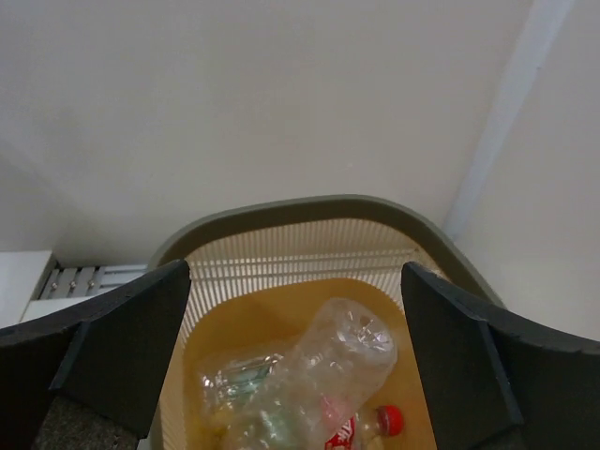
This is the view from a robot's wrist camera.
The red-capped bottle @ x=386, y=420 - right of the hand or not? yes
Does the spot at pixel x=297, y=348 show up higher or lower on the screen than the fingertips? lower
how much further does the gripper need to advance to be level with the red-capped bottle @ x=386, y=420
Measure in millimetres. approximately 10 millimetres
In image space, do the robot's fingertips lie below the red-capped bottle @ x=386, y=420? no
